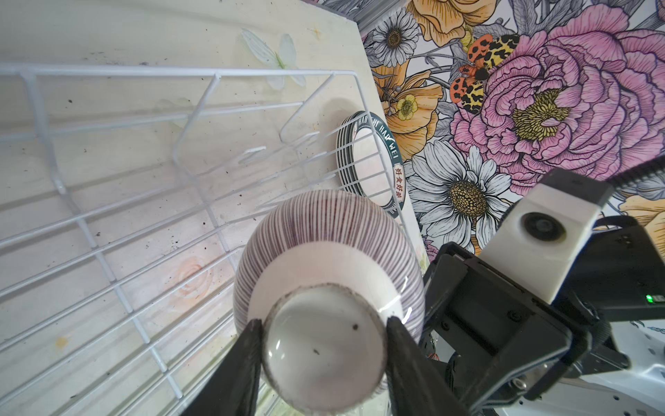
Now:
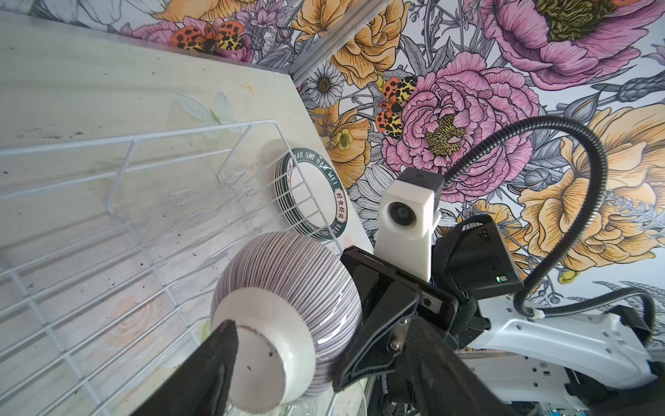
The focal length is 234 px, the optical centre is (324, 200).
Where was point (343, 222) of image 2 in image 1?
[400, 201]
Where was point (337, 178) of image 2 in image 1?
[398, 151]
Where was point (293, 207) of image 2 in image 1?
[357, 181]
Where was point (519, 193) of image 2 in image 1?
[623, 199]
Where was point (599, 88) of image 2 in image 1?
out of view
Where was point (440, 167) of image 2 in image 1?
[521, 154]
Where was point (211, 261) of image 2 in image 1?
hidden
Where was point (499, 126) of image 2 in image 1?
[621, 111]
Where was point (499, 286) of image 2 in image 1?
moved
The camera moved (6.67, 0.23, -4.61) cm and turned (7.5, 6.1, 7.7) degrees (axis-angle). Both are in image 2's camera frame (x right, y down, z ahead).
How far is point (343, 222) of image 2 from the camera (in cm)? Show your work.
Same point in image 1: (400, 201)
Lens distortion: small
With the camera's turn undone = (400, 201) rotated by (-7.5, -6.1, -7.7) degrees = (375, 223)
Shift in x = 375 − 343 = 32 px
Pixels from centre = 375 − 324 = 51 px
Depth = (focal length × move right − pixels from centre × move ahead) ÷ shift = (234 × 6.67 − 51 × (-4.61)) ÷ 32 = (1560.78 − (-235.11)) ÷ 32 = 1795.89 ÷ 32 = 56.1 cm
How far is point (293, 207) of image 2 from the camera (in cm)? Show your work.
Same point in image 1: (357, 181)
Lens distortion: small
With the camera's turn undone = (357, 181) rotated by (-7.5, -6.1, -7.7) degrees = (331, 209)
Shift in x = 331 − 293 = 38 px
Pixels from centre = 331 − 324 = 7 px
Depth = (focal length × move right − pixels from centre × move ahead) ÷ shift = (234 × 6.67 − 7 × (-4.61)) ÷ 38 = (1560.78 − (-32.27)) ÷ 38 = 1593.05 ÷ 38 = 41.9 cm
